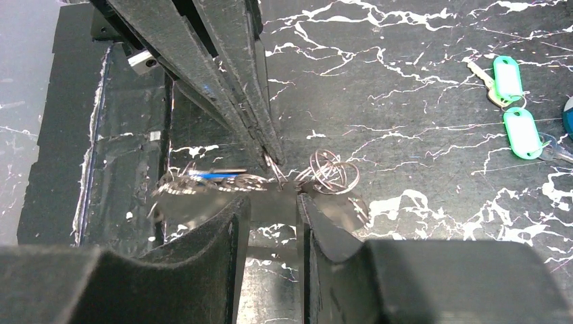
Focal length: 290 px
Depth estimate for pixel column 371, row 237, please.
I'd estimate 23.3 centimeters.
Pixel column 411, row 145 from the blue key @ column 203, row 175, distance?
It comes to 18.1 centimeters.
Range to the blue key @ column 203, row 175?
25.2 centimeters from the camera.
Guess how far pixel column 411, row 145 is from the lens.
25.1 centimeters from the camera.
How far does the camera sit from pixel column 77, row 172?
The depth is 26.0 centimeters.
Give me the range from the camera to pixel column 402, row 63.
About 27.7 centimeters.
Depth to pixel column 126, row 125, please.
27.6 centimeters or so.
